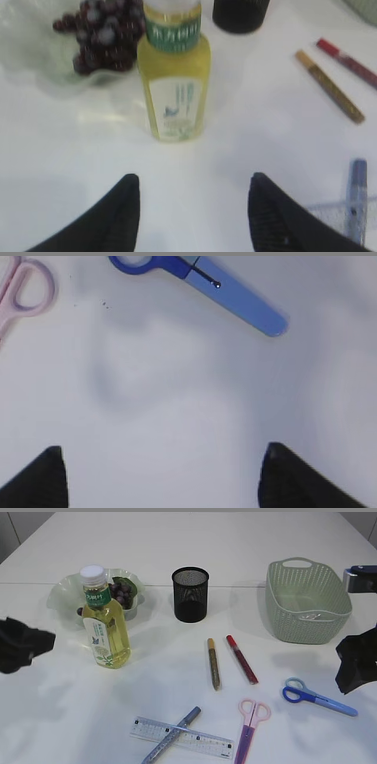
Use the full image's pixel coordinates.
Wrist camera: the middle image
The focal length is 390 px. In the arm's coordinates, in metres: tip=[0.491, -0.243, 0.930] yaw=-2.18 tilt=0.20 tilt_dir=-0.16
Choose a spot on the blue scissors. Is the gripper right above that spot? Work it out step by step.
Blue scissors: pixel (195, 268)
Where the gripper would land: (174, 360)
Error right in the image: about 0.012 m
Error up in the image: about 0.057 m
Image right, in the arm's axes = (cos(yaw), sin(yaw)) = (cos(-2.18), sin(-2.18)) = (-0.572, -0.820)
Image up, in the arm's axes = (-sin(yaw), cos(yaw)) = (0.820, -0.572)
Move = error right * image right + error up * image up = 0.012 * (-0.572, -0.820) + 0.057 * (0.820, -0.572) = (0.040, -0.042) m
Target = tip + move = (0.491, -0.243) + (0.040, -0.042) = (0.531, -0.285) m
Distance to move = sqrt(0.040^2 + (-0.042)^2) = 0.058 m
Lined up (within 0.02 m)? 0.058 >= 0.02, so no
